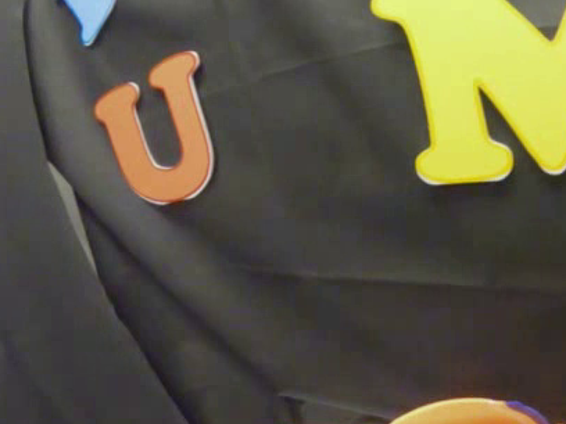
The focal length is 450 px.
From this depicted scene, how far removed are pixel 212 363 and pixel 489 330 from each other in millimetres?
707

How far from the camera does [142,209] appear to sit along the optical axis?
36.53 inches

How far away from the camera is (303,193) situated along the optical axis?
68.8 cm

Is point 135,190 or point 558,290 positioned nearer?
point 558,290

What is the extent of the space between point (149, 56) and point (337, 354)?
74.8 centimetres

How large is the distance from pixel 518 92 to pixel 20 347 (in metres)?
1.02

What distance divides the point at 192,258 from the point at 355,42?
22.64 inches

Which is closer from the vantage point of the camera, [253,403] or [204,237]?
[204,237]

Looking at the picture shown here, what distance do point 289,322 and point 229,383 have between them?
0.37 m

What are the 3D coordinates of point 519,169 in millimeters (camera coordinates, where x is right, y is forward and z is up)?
(269, 474, 70)

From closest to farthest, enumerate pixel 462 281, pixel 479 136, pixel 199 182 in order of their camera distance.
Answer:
pixel 479 136
pixel 462 281
pixel 199 182

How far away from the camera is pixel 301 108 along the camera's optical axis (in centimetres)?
63.2

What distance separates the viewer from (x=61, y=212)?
0.91 m

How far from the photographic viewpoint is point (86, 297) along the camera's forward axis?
3.019ft

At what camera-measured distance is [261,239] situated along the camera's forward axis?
0.78 meters

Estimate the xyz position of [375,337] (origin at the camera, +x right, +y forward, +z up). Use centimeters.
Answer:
(15.2, 70.5, -23.8)

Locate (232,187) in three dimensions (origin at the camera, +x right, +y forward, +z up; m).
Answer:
(-0.088, 0.774, 0.051)

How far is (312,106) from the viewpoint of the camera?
61.8 centimetres

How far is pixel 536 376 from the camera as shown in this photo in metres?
0.54

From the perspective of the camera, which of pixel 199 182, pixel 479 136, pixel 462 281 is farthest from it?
pixel 199 182

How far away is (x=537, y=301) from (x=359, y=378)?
0.39 meters

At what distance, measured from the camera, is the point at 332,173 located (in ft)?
2.11

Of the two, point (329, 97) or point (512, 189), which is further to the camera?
point (329, 97)
